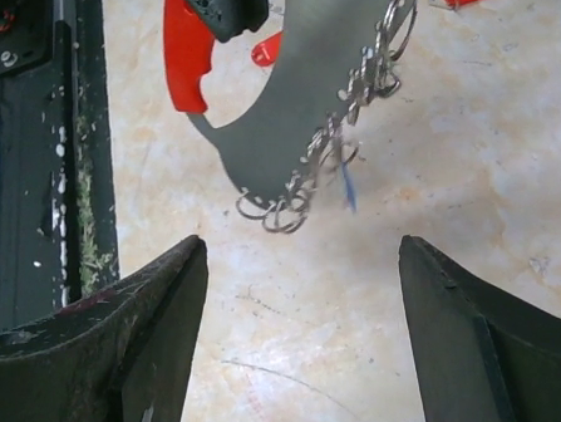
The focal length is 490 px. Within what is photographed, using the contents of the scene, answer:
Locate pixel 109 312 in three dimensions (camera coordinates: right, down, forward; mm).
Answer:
(-30, 18, 91)

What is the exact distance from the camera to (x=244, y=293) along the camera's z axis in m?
0.325

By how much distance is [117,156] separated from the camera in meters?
0.397

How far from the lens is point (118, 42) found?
1.443 feet

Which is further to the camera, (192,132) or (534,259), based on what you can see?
(192,132)

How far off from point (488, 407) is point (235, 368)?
9.78 inches

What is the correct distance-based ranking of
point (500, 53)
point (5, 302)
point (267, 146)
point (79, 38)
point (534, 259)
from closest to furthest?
1. point (267, 146)
2. point (534, 259)
3. point (500, 53)
4. point (5, 302)
5. point (79, 38)

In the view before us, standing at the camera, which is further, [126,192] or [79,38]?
[79,38]

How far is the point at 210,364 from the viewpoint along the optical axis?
31.6cm

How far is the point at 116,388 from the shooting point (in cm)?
8.4

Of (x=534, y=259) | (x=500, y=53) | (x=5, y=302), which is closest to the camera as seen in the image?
(x=534, y=259)

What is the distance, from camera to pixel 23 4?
1.574 ft

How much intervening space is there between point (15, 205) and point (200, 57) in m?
0.273

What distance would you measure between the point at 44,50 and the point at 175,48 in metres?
0.307

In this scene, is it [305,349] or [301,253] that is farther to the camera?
[301,253]

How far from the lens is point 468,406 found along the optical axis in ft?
0.291

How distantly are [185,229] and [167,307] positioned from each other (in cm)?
24.7

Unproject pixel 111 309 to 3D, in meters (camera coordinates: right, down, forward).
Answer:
(-0.031, 0.018, 0.093)

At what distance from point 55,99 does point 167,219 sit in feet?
0.561

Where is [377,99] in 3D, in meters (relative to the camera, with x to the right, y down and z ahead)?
(0.069, -0.079, 0.343)

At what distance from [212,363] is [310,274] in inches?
3.23

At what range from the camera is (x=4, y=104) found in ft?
1.465

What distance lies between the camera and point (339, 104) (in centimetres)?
16.4
